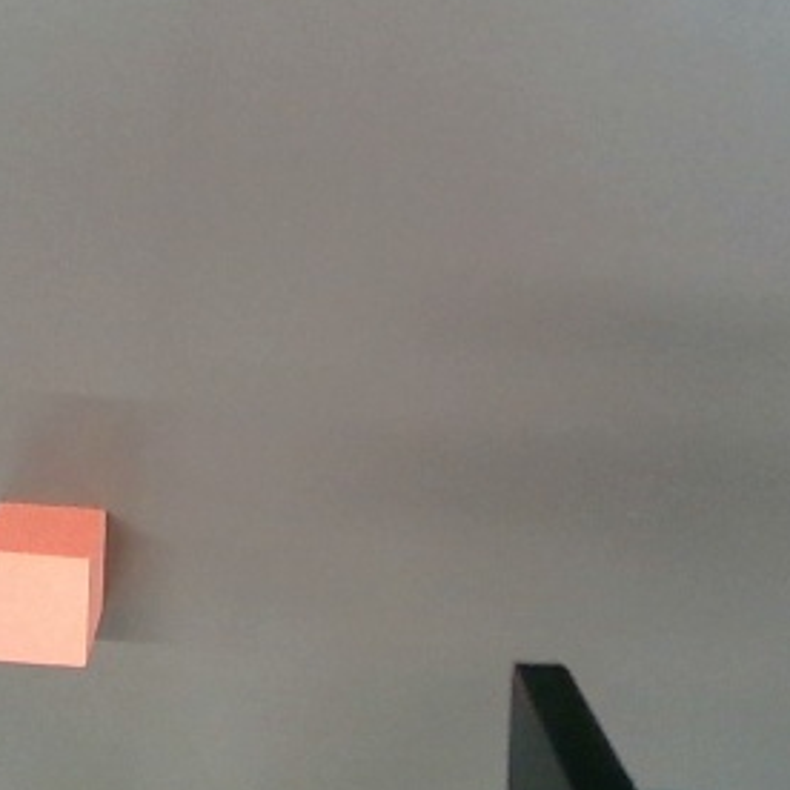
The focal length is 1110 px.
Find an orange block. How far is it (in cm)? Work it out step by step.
Pixel: (35, 611)
Edges: (32, 661), (41, 504)
Size in pixels = √((41 − 32)² + (661 − 504)²) = 157 px
True size ≈ 8.2 cm
Depth = focal length × true size ÷ size in pixels = 1110 × 8.2 ÷ 157 = 58.0 cm
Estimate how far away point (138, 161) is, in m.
0.570
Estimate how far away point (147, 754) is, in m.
0.657
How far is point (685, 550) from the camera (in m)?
0.626
